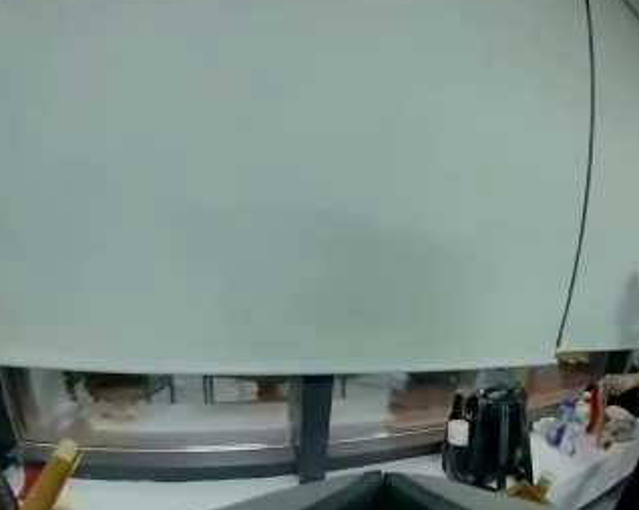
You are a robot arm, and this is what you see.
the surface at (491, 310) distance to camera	74.5 centimeters
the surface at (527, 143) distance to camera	74.9 centimeters
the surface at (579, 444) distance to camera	79.9 centimeters
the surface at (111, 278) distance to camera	56.3 centimeters
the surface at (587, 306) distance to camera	85.2 centimeters
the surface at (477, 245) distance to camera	72.3 centimeters
